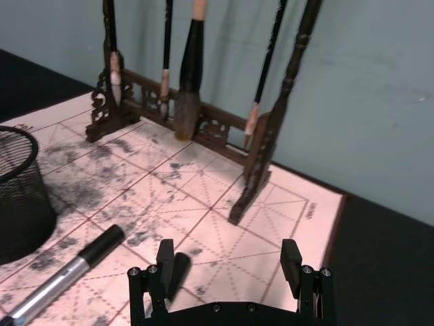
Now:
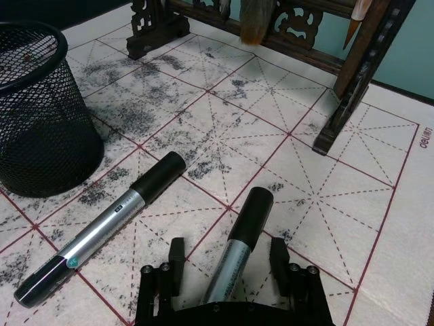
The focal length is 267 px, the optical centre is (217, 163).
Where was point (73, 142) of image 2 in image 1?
[32, 218]
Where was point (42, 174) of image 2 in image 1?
[0, 245]
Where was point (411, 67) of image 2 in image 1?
[304, 156]
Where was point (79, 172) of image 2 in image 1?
[33, 242]
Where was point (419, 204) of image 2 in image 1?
hidden
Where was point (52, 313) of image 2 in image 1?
out of view
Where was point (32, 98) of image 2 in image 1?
[6, 188]
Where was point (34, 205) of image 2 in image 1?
out of view
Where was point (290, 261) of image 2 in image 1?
hidden
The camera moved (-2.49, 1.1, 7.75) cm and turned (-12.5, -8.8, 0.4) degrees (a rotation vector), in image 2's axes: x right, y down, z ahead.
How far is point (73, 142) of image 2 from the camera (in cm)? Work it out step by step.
Match in image 1: (32, 218)
Lens distortion: small
With the camera's turn undone = (32, 218) rotated by (12.5, 8.8, -0.4) degrees = (90, 158)
Parallax in x = 90 - 73 = 17 px
Pixels from centre = 90 - 217 = -127 px
Depth = (focal length · move right - pixels from centre · move ahead) / parallax = (267 · (-2.49) - (-127) · 7.75) / 17 = (-664.83 - (-984.25)) / 17 = 319.42 / 17 = 18.8 cm
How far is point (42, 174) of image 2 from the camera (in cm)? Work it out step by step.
Match in image 1: (0, 245)
Lens distortion: small
With the camera's turn undone = (0, 245) rotated by (12.5, 8.8, -0.4) degrees = (68, 181)
Parallax in x = 68 - 42 = 26 px
Pixels from centre = 68 - 217 = -149 px
Depth = (focal length · move right - pixels from centre · move ahead) / parallax = (267 · (-2.49) - (-149) · 7.75) / 26 = (-664.83 - (-1154.75)) / 26 = 489.92 / 26 = 18.8 cm
